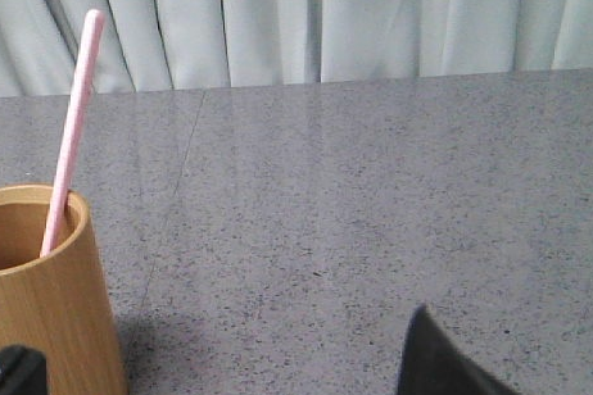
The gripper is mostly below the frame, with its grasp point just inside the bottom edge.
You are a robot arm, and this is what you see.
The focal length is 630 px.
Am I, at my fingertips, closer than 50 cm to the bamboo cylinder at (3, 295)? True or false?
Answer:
True
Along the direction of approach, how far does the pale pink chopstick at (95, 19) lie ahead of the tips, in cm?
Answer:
23.0 cm
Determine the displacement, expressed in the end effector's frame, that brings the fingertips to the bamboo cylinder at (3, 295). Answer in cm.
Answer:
Left 9.4 cm, down 6.2 cm and forward 15.3 cm
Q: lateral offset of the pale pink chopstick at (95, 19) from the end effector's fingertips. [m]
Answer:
Left 0.060 m
